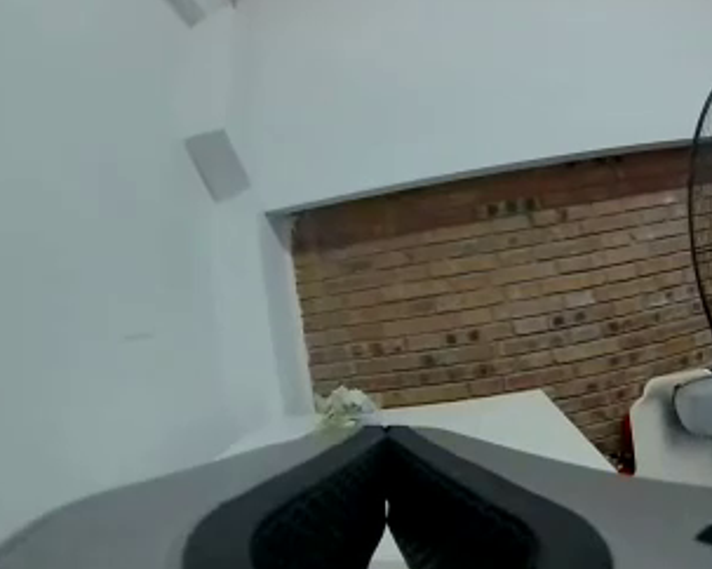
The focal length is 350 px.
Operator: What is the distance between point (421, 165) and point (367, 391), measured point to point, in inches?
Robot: 31.2 in
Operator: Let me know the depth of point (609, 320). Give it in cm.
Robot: 106.0 cm
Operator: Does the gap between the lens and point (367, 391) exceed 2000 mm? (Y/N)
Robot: N
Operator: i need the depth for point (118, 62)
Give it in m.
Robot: 0.740 m
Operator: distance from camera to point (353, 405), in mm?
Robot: 818 mm
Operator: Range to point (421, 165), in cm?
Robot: 106.7 cm
